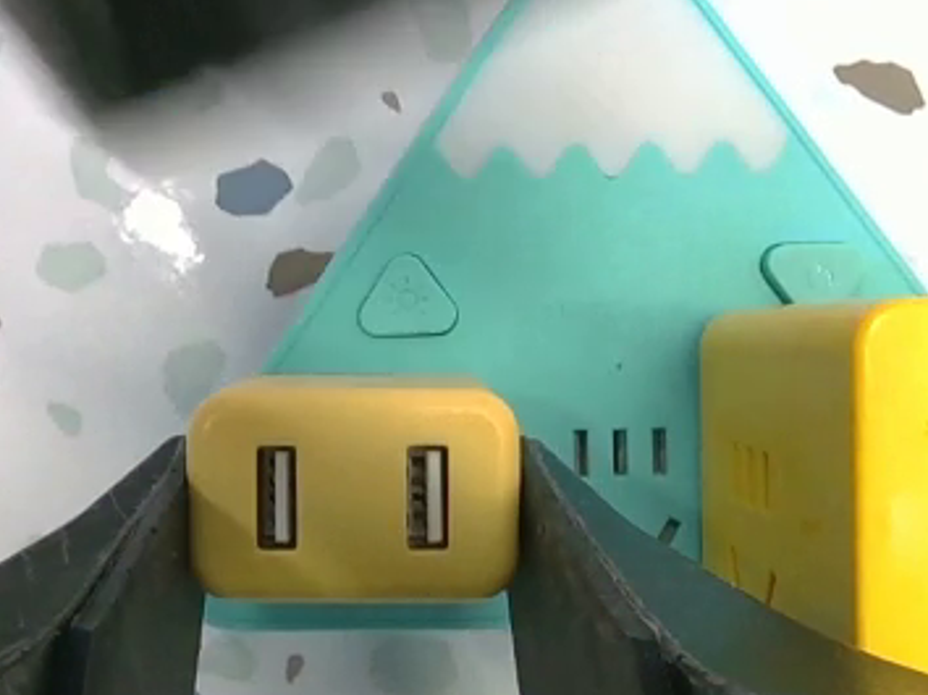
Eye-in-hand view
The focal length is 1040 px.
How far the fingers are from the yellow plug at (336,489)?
about 1.7 cm
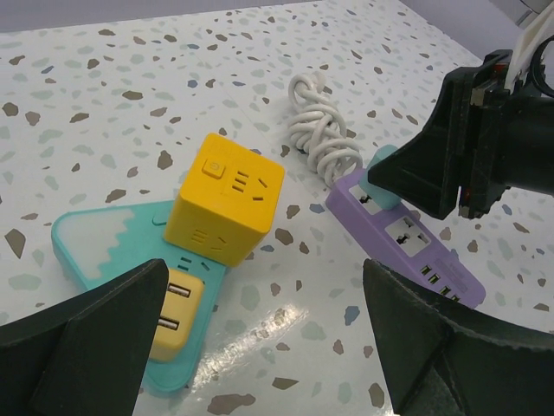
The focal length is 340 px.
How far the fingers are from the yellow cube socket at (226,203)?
about 6.6 cm
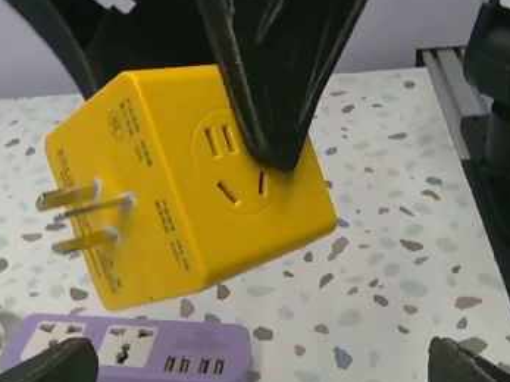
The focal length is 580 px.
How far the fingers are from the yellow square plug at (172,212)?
about 4.2 cm
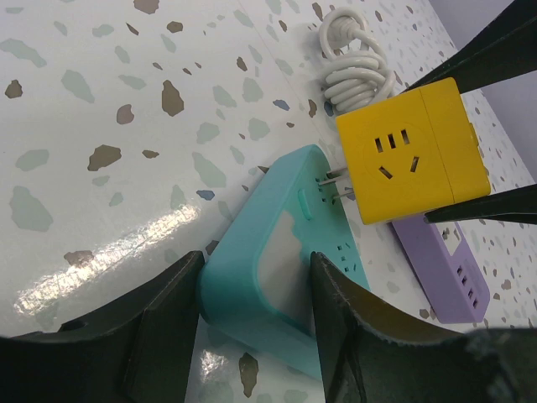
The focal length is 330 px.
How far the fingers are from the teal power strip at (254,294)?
about 3.5 cm
